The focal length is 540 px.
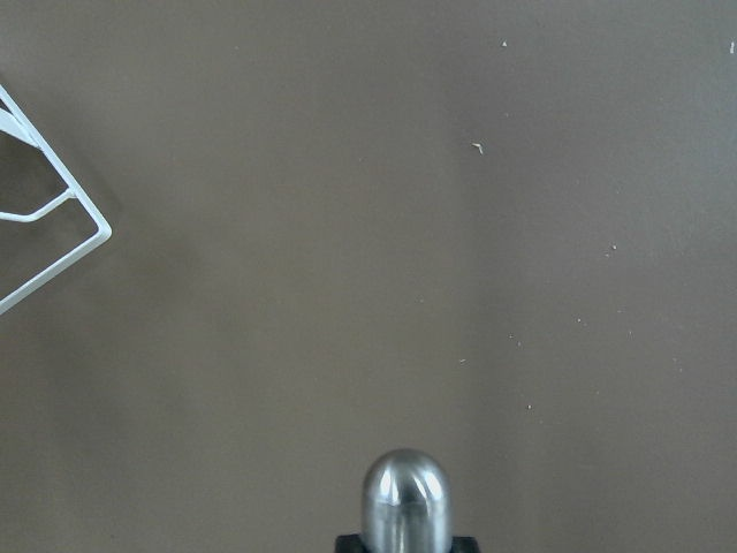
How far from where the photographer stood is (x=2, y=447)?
0.918 feet

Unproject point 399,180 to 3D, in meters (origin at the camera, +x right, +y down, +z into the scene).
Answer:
(0.017, -0.057, 0.307)

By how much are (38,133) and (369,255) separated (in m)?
0.187

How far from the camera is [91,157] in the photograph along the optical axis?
0.942 ft

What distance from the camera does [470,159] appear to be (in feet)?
1.024

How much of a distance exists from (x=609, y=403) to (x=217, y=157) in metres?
0.270

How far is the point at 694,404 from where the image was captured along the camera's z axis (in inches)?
12.88

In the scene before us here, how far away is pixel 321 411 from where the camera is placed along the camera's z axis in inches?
11.81

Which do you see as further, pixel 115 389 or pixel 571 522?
pixel 571 522

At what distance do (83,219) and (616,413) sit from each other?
1.060 feet

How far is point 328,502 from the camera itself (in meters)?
0.300

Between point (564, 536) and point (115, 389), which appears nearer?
point (115, 389)

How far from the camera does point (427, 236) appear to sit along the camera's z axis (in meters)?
0.308

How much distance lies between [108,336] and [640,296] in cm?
30.7

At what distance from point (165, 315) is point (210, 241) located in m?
0.047

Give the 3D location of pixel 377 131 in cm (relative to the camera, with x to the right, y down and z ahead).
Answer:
(0.5, -8.4, 30.6)

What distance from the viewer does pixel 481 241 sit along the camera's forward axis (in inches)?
12.29

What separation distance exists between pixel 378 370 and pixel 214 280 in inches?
4.09

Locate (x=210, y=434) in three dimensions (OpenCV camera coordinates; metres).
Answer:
(-0.087, 0.085, 0.292)

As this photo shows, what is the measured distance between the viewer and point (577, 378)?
0.318 m
